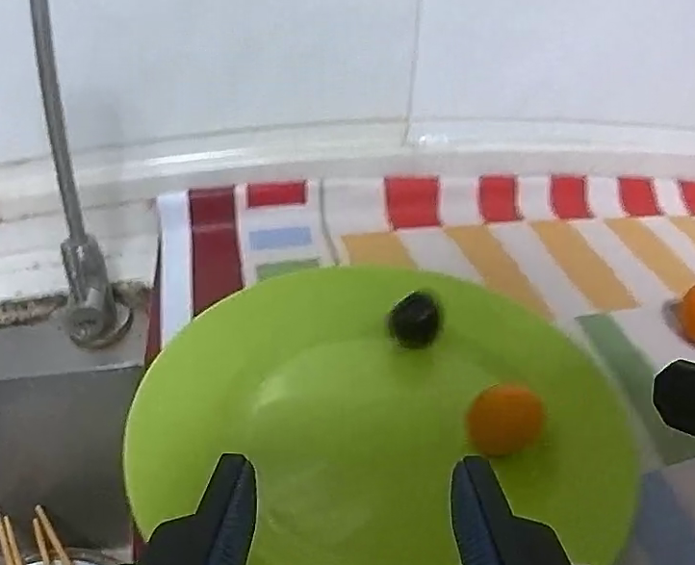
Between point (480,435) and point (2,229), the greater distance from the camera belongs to point (2,229).
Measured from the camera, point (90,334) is thirty-three centimetres away.
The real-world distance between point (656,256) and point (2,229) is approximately forty-seven centimetres.
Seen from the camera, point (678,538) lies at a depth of twenty-one centimetres.
